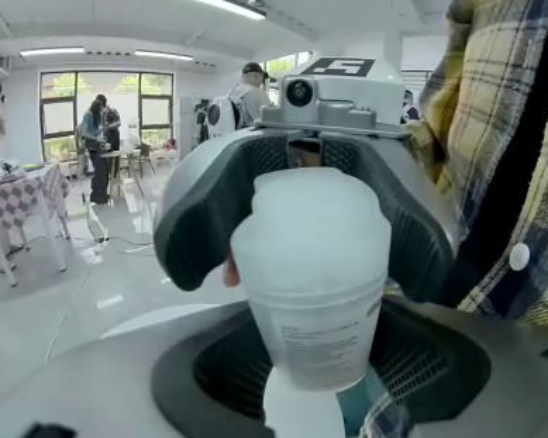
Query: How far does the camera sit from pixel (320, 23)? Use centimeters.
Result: About 256.1 centimeters.
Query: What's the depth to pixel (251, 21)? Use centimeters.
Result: About 273.3 centimeters.
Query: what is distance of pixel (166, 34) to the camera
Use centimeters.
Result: About 303.9 centimeters.
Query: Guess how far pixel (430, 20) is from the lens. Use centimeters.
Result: About 166.9 centimeters.
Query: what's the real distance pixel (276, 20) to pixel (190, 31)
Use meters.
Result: About 1.771 meters.
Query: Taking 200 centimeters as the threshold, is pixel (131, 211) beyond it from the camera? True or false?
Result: True.
